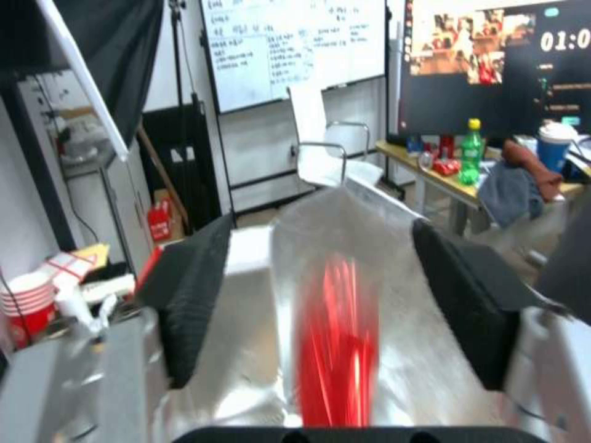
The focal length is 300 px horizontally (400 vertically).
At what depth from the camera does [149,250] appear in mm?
2222

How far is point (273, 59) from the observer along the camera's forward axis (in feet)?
7.67

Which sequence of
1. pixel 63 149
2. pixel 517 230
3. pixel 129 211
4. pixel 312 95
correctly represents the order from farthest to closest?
pixel 312 95
pixel 129 211
pixel 63 149
pixel 517 230

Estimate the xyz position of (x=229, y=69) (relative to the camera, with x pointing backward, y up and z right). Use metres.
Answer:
(-2.243, 0.884, -0.500)

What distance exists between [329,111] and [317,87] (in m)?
0.50

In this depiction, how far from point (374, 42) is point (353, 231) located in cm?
264.8

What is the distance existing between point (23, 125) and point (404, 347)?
1.29 meters

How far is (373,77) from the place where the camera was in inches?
106.27

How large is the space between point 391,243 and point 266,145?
2566mm

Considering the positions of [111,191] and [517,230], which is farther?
[111,191]

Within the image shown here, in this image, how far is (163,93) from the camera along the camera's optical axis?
2348 mm

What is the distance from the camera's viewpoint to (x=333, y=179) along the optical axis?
2.02m

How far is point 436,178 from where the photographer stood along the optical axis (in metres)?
1.05

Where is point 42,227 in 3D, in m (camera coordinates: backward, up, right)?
(-1.074, -0.004, -0.921)

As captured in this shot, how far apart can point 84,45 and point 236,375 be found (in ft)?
3.14

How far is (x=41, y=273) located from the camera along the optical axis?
36.69 inches

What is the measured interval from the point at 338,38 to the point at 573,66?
1.80 meters

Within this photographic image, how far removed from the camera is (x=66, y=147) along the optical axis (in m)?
1.44

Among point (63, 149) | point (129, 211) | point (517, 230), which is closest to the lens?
point (517, 230)

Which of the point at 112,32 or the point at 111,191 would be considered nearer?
the point at 112,32

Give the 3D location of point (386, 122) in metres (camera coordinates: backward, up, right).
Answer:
(-2.927, 0.761, 0.885)

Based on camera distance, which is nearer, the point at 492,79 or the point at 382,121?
the point at 492,79

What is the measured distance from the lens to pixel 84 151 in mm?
1471
